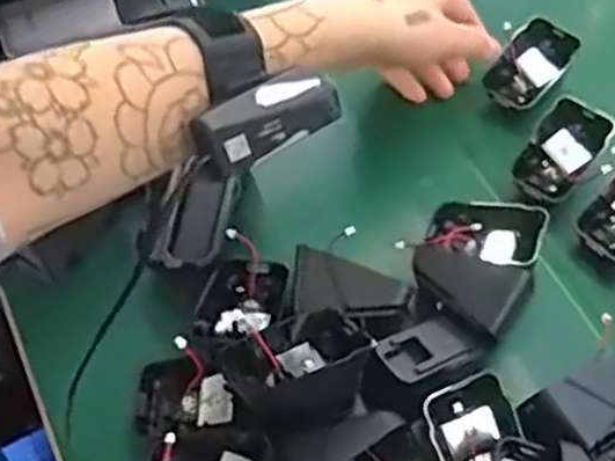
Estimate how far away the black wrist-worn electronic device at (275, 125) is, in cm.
38.9
